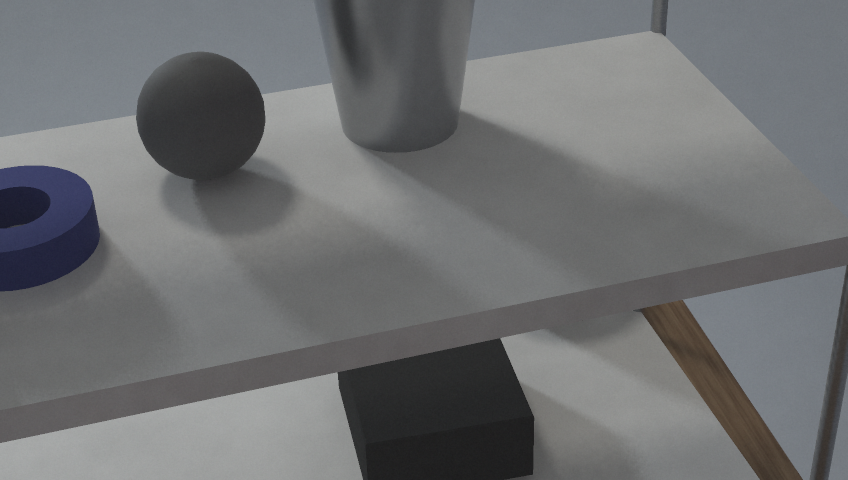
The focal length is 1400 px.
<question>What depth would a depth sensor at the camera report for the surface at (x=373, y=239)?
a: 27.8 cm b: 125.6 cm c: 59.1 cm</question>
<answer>c</answer>
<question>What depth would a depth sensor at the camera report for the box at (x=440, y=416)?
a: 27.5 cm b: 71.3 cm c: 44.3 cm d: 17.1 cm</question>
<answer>b</answer>
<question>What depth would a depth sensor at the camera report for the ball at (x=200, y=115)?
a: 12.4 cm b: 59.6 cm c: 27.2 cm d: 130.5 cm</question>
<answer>b</answer>
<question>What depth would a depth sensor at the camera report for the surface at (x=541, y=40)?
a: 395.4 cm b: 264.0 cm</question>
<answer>b</answer>
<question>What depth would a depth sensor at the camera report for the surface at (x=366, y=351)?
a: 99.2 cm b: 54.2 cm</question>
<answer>b</answer>
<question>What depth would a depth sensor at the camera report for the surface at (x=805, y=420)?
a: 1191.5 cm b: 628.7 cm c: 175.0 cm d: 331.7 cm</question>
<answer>c</answer>
